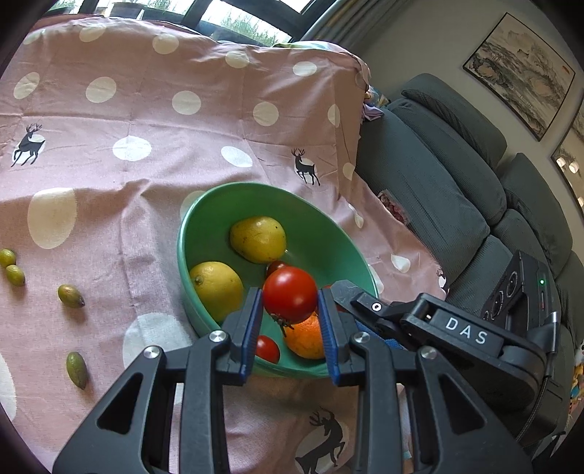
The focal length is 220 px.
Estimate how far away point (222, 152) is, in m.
0.378
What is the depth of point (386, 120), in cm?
71.8
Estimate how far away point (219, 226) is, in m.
0.230
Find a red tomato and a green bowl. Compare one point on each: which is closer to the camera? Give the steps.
Red tomato: pixel (291, 298), depth ≈ 11.7 cm
Green bowl: pixel (319, 247), depth ≈ 28.3 cm
Comparison: 11.7 < 28.3
Closer to the camera: red tomato
